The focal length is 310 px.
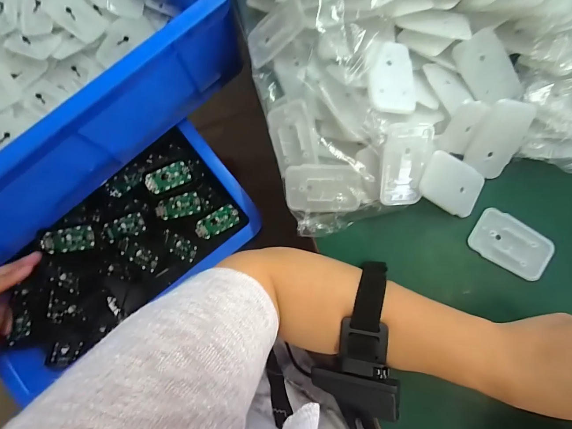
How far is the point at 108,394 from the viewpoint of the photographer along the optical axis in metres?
0.13

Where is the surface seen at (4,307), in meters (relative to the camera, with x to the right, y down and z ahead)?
(-0.334, 0.110, 0.369)

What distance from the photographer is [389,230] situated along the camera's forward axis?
0.30 metres

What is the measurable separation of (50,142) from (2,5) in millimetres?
239

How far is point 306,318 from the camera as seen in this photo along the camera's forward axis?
245 mm

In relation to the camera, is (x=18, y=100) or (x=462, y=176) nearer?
(x=462, y=176)

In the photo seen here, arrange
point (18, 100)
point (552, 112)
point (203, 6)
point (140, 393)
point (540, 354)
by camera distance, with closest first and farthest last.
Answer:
point (140, 393) < point (540, 354) < point (552, 112) < point (203, 6) < point (18, 100)

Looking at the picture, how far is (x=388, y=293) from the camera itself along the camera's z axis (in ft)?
0.81

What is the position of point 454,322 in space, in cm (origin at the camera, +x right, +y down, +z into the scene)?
(12.8, 8.2, 23.6)

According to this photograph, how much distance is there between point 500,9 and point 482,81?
0.06 m

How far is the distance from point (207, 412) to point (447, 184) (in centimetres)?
26.0

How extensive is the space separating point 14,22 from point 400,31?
46.7 centimetres

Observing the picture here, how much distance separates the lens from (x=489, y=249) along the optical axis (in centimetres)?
29.0

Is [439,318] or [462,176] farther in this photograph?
[462,176]

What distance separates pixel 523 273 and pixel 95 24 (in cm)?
56.9

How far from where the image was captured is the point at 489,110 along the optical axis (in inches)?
10.27

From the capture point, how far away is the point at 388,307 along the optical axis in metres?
0.24

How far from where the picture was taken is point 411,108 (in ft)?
0.86

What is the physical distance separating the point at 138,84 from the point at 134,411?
12.92 inches

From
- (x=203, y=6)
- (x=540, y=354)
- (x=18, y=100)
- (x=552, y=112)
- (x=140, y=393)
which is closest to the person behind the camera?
(x=140, y=393)

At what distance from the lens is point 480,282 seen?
29.0cm

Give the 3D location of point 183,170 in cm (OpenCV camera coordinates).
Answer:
(-15.0, -6.5, 45.8)

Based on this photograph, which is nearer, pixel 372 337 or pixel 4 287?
pixel 372 337
